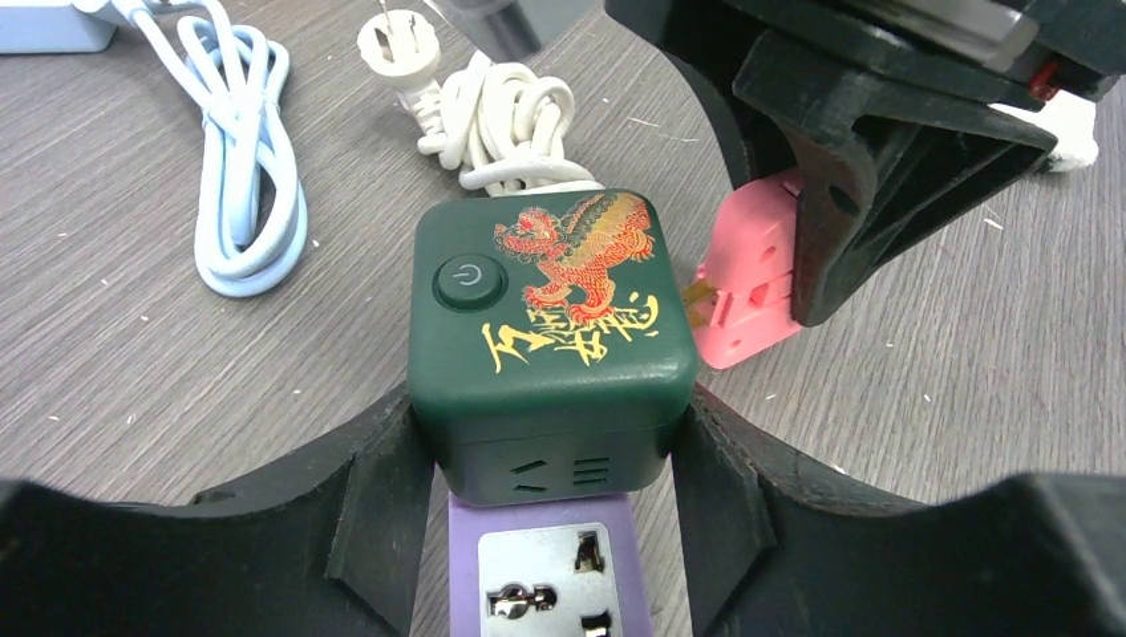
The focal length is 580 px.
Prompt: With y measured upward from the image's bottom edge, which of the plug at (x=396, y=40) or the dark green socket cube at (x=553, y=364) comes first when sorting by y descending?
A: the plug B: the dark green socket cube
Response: A: the plug

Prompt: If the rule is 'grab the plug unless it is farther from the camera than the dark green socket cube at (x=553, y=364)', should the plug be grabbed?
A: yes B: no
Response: B: no

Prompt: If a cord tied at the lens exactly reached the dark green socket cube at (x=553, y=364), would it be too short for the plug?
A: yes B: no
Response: A: yes

